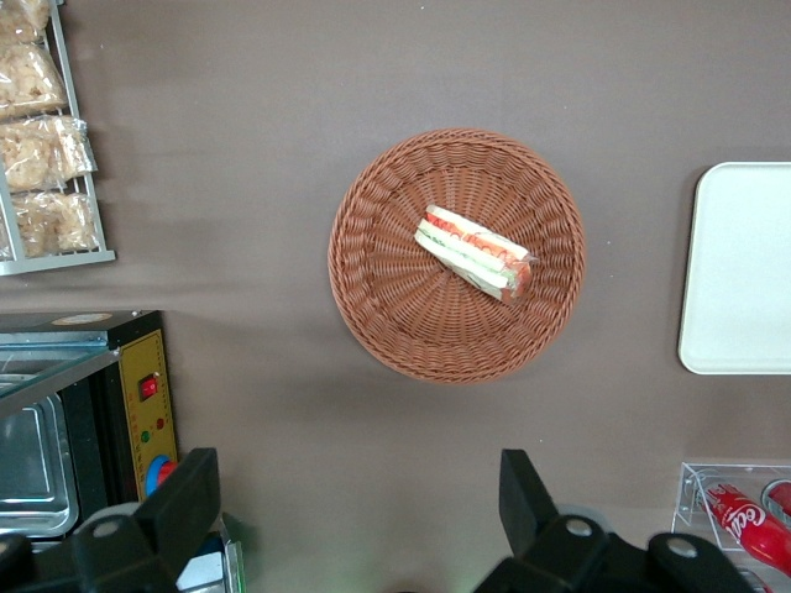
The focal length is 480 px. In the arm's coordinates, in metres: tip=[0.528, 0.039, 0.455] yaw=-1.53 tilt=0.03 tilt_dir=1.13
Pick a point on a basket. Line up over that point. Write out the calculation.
Basket: at (382, 298)
Where the gripper would land: (397, 291)
Error right in the picture ≈ -0.018 m
Error up in the picture ≈ -0.008 m
Picture right, in the arm's axes = (cos(yaw), sin(yaw)) = (cos(-1.53), sin(-1.53)) = (0.041, -0.999)
Picture up, in the arm's axes = (-sin(yaw), cos(yaw)) = (0.999, 0.041)
Move = error right · picture right + error up · picture up = -0.018 · (0.041, -0.999) + (-0.008) · (0.999, 0.041) = (-0.009, 0.018) m
Target = tip + move = (0.528, 0.039) + (-0.009, 0.018) = (0.519, 0.057) m
Distance to move = √((-0.009)² + 0.018²) = 0.02012 m
Lined up to begin with (within 0.02 m)? 0.02012 ≥ 0.02, so no
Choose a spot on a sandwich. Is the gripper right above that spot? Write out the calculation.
Sandwich: at (476, 252)
Where the gripper would land: (397, 291)
Error right in the picture ≈ 0.089 m
Error up in the picture ≈ 0.050 m
Picture right, in the arm's axes = (cos(yaw), sin(yaw)) = (cos(-1.53), sin(-1.53)) = (0.041, -0.999)
Picture up, in the arm's axes = (-sin(yaw), cos(yaw)) = (0.999, 0.041)
Move = error right · picture right + error up · picture up = 0.089 · (0.041, -0.999) + 0.050 · (0.999, 0.041) = (0.054, -0.087) m
Target = tip + move = (0.528, 0.039) + (0.054, -0.087) = (0.582, -0.048) m
Distance to move = √(0.054² + (-0.087)²) = 0.102 m
Lined up (within 0.02 m)? 0.102 ≥ 0.02, so no
